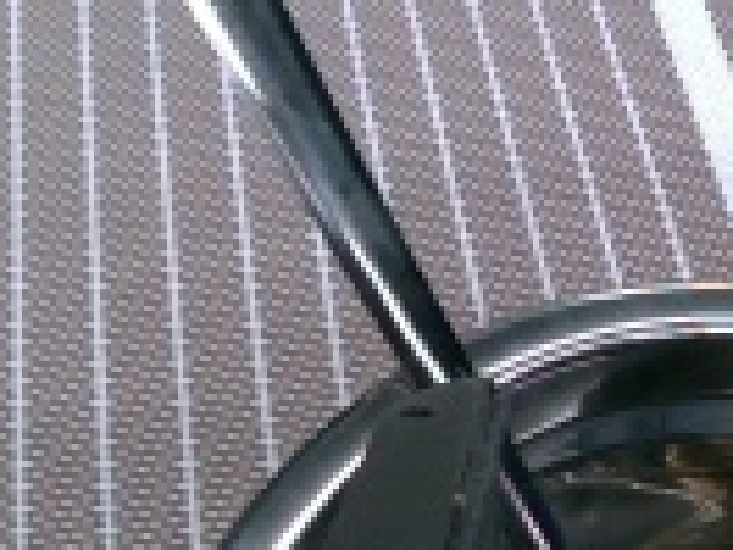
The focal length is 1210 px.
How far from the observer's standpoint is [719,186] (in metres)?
0.228

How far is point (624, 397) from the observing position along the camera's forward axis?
0.491 ft

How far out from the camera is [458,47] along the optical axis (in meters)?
0.251

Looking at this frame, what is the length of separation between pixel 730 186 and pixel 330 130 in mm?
114

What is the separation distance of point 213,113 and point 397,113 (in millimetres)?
35

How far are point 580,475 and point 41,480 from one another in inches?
3.55

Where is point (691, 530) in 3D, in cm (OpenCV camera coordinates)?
(4.4, 3.5, 15.7)

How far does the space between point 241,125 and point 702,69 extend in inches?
3.66

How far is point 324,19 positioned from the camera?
257 mm

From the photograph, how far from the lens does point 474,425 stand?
94 millimetres

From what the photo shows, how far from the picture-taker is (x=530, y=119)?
0.239 m

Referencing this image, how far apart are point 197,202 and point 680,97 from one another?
0.097 meters

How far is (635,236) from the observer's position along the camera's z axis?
22.2 centimetres

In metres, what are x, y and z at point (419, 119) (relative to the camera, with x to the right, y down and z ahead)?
(0.011, -0.030, 0.240)

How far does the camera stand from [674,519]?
0.515 feet

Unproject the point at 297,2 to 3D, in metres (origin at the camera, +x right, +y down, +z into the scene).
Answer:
(-0.013, -0.055, 0.260)

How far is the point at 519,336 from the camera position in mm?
146

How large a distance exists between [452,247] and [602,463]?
0.250ft
